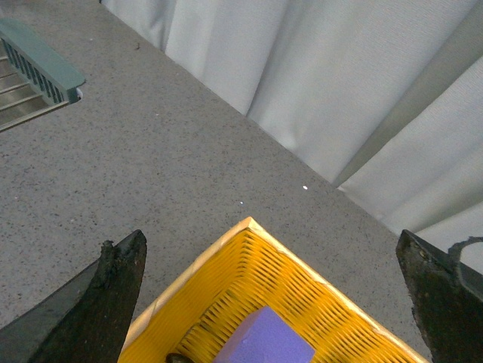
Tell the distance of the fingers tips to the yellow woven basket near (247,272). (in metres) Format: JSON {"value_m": 0.256}
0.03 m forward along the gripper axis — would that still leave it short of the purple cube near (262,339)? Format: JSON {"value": true}
